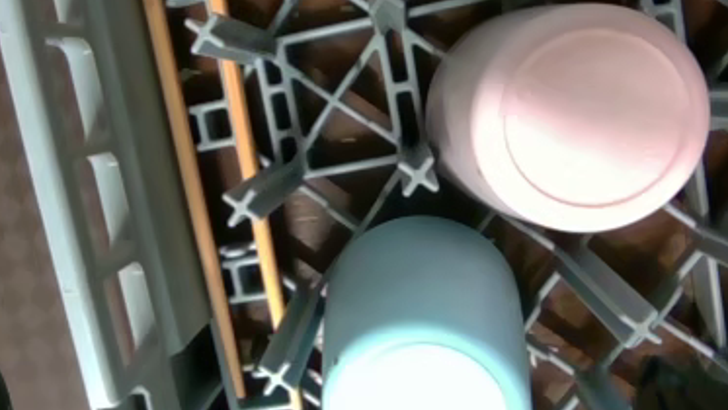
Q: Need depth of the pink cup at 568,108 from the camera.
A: 15.9 centimetres
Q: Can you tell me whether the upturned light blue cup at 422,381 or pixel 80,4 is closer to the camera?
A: The upturned light blue cup at 422,381
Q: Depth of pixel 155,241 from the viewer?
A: 23.0 centimetres
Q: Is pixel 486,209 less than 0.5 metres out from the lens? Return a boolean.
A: True
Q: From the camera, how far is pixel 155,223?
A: 23.3 centimetres
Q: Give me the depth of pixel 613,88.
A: 15.8 centimetres
